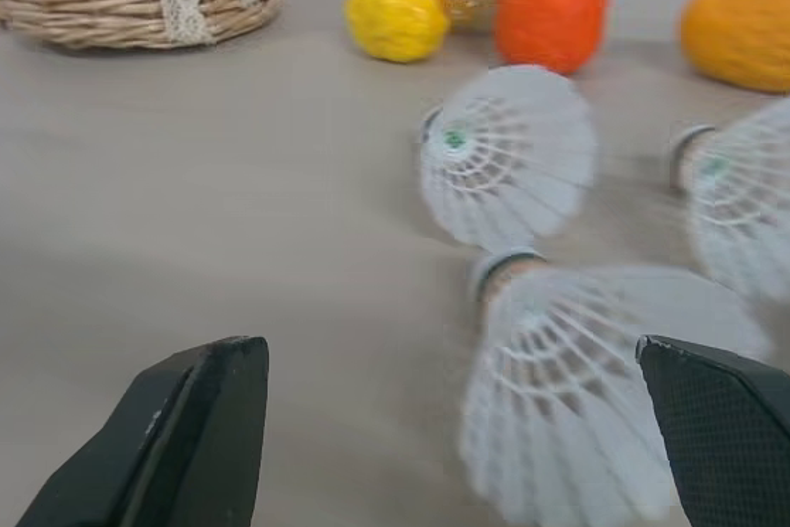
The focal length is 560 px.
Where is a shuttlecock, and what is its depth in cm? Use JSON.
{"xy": [508, 145], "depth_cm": 21.2}
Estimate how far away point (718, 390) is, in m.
0.078
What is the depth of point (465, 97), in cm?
21.0
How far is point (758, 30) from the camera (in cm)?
28.0
